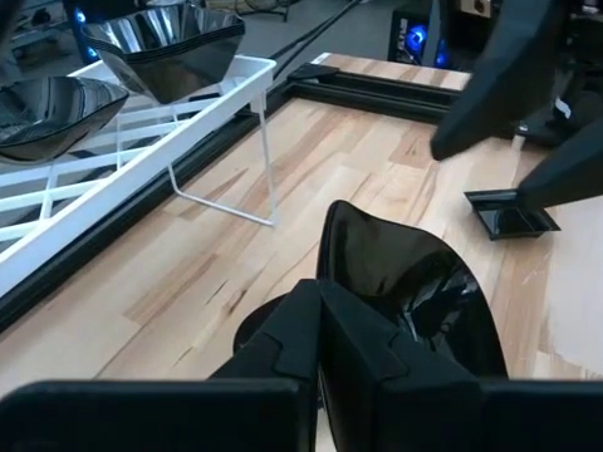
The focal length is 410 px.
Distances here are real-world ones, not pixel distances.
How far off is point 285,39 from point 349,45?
0.54 meters

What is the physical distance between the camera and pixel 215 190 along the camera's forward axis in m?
0.45

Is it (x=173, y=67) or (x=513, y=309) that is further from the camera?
(x=513, y=309)

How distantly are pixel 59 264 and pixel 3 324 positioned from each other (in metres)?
0.06

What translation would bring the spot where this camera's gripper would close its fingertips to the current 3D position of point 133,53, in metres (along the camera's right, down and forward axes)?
(-0.102, -0.120, 0.121)

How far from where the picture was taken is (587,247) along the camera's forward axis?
1.197 feet

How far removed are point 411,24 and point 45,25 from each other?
271.8 cm

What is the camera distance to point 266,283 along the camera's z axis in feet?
1.12

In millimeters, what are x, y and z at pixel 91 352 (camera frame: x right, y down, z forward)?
(-158, 95, 295)

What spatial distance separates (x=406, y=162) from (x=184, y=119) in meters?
0.29

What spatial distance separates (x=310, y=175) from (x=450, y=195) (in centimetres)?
14.9

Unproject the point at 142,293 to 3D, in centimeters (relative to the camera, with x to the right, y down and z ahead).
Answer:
(-13.4, 5.7, 33.7)

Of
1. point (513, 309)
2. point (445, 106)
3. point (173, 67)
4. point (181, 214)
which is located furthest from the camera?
point (445, 106)

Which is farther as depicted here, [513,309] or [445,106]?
[445,106]

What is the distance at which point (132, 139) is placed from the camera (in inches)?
9.36

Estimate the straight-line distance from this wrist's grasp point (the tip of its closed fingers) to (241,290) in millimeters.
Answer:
236

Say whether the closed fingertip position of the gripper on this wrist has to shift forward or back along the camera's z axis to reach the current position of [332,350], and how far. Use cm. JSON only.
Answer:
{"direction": "back", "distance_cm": 2.3}

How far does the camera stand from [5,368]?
0.936ft

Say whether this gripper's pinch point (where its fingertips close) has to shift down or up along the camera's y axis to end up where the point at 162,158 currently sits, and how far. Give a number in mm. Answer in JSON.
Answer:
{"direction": "up", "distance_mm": 57}

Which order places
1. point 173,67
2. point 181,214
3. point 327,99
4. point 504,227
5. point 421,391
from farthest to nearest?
point 327,99 → point 181,214 → point 504,227 → point 173,67 → point 421,391

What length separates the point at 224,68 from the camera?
281 millimetres

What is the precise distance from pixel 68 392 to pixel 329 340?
0.199ft

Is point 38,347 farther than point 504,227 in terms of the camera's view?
No

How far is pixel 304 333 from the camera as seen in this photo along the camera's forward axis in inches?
2.91

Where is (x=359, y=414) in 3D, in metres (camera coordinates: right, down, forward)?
(0.010, 0.033, 0.070)

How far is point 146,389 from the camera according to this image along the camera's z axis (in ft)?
0.11

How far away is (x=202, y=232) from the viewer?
1.291 ft
